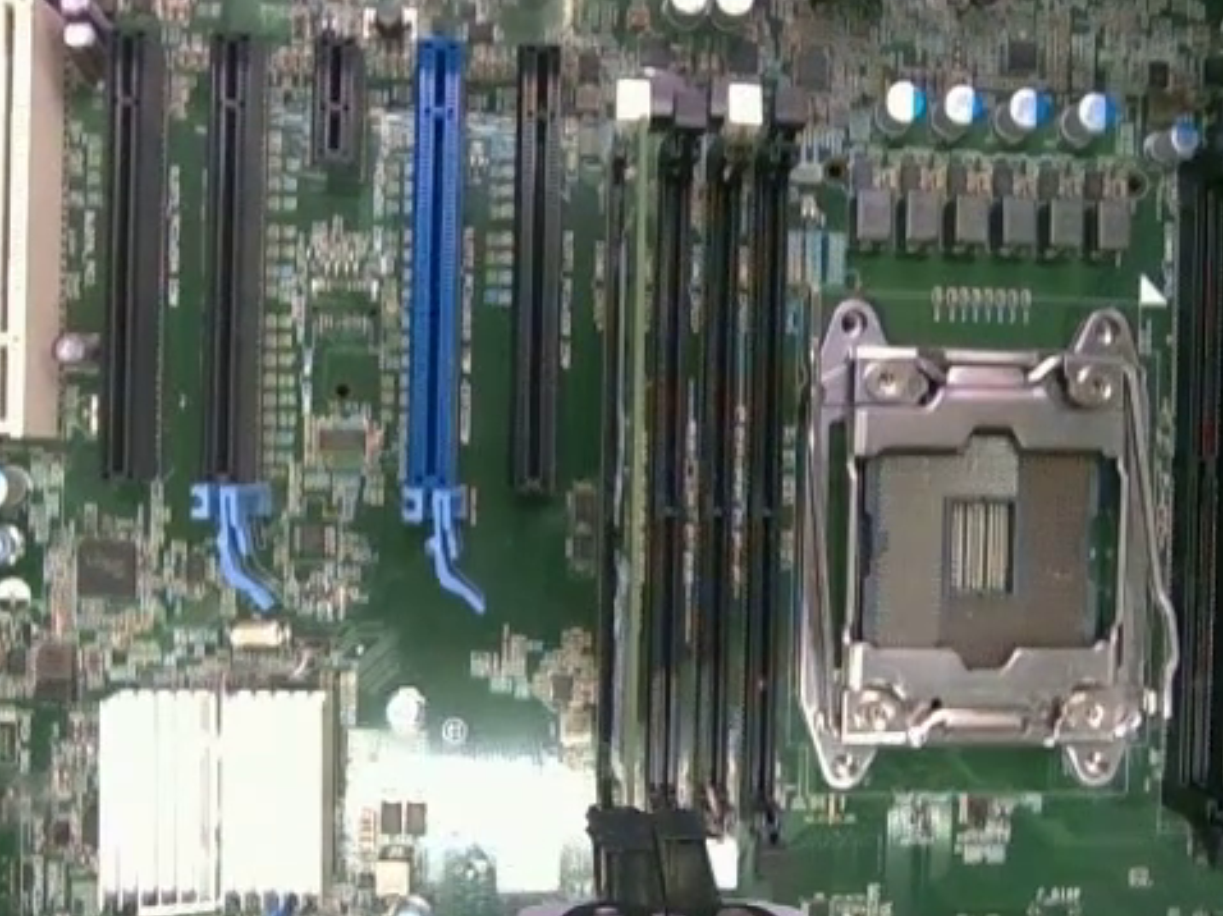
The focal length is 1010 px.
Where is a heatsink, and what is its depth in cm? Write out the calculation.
Position in the image: (208, 781)
Opposite edges: (101, 804), (323, 804)
Span in the image = 323 - 101 = 222 px
Actual span ≈ 4.3 cm
Distance = focal length * actual span / span in the image = 1010 * 4.3 / 222 = 19.6 cm
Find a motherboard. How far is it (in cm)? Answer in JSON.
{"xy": [538, 339], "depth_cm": 21.0}
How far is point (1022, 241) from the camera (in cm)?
21.0
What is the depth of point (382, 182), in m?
0.210
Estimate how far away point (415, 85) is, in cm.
20.5
